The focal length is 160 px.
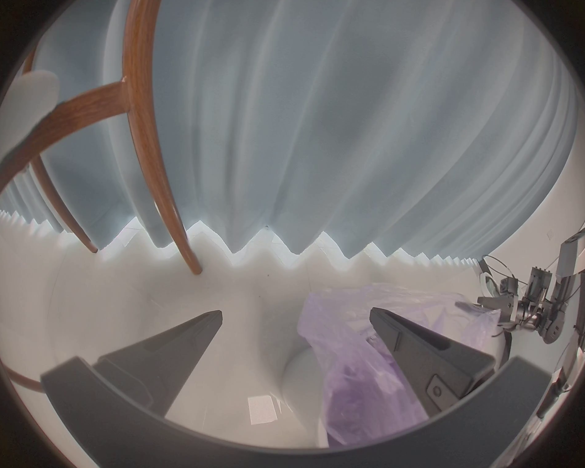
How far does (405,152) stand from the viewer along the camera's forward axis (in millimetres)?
296

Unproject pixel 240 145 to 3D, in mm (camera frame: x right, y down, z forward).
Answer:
(-77, -130, 210)

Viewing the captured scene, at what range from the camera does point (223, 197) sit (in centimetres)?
30.6

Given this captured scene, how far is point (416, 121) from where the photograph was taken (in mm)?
243

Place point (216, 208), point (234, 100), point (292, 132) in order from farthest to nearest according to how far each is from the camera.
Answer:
point (216, 208), point (292, 132), point (234, 100)

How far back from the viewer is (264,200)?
1.230 feet

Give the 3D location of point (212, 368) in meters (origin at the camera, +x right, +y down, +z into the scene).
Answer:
(-0.178, 0.300, 0.265)

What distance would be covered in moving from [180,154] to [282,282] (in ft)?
1.362

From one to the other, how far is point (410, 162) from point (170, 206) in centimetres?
47.8

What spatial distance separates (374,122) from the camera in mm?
190

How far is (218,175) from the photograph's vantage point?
28.0cm

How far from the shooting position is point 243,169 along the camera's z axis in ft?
0.813

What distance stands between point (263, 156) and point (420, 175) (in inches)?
13.37

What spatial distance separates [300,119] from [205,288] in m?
0.449

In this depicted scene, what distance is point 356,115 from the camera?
0.658 feet

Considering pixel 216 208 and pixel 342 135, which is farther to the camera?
pixel 216 208

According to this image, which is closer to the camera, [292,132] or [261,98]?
[261,98]

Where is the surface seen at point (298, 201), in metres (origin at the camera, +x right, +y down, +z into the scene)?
(0.015, -0.076, 0.370)

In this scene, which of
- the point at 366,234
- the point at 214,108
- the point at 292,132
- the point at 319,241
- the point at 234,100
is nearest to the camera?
the point at 234,100

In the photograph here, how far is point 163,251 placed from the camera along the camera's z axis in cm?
39.0

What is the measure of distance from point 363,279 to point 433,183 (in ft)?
1.328

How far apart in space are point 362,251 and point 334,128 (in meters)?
0.543

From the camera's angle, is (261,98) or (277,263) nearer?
(261,98)
